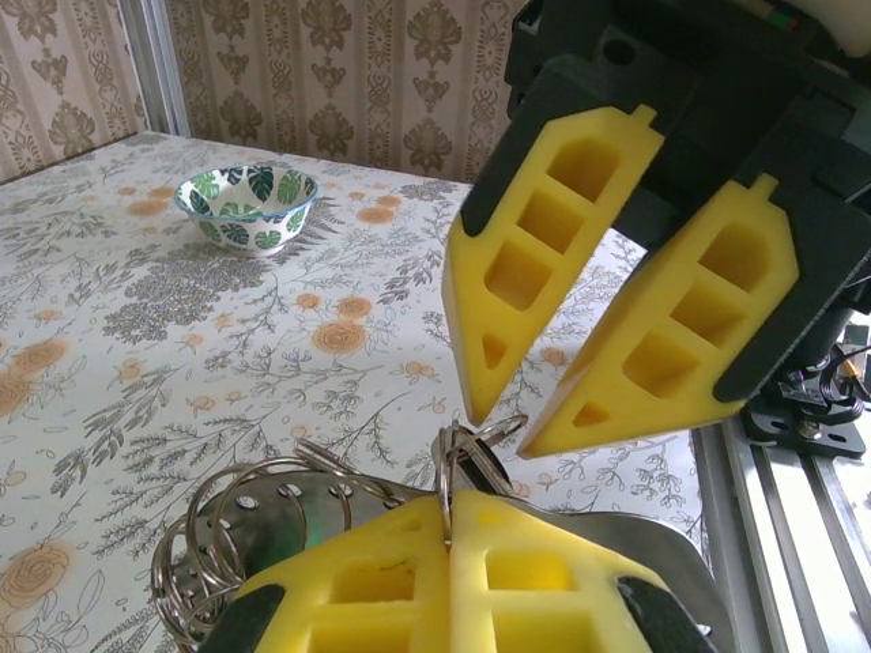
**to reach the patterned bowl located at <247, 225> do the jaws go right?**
nope

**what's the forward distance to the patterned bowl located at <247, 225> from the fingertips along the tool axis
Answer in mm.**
Close to 358 mm.

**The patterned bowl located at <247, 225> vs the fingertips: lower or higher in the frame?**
In the frame, the patterned bowl located at <247, 225> appears higher than the fingertips.

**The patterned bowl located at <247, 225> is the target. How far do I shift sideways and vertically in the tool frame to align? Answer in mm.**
It's 162 mm left and 42 mm down.

